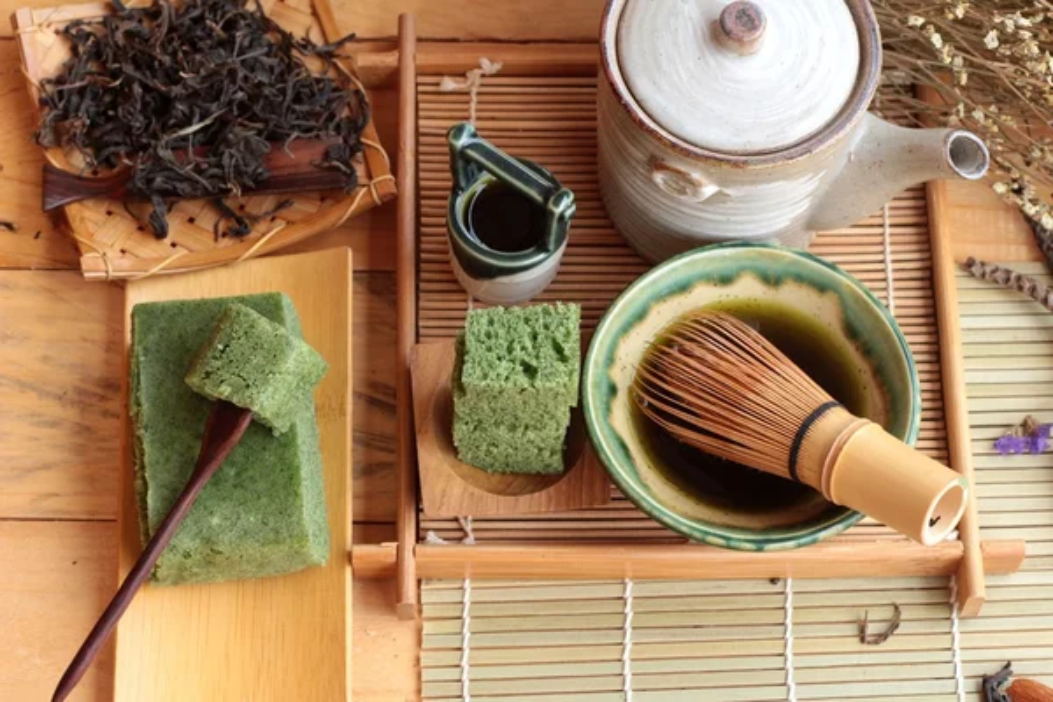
The vector from the wooden serving stand at (x=590, y=279) to the green glazed tea bowl at (x=792, y=325) has a length of 8.4cm.
The distance separating the bamboo tea whisk at (x=790, y=427) and the dark wooden spoon at (x=278, y=164) is roughly 22.4cm.
The depth of the green glazed tea bowl at (x=792, y=325) is 73.3cm.
Measured from the camera, the dark wooden spoon at (x=278, y=164) is 77.7cm away.
Measured from the camera, point (x=71, y=237) is 78.1cm away.
The image puts point (x=183, y=267) at a depth of 77.2cm.
The depth of the wooden serving stand at (x=590, y=279) is 77.5cm.
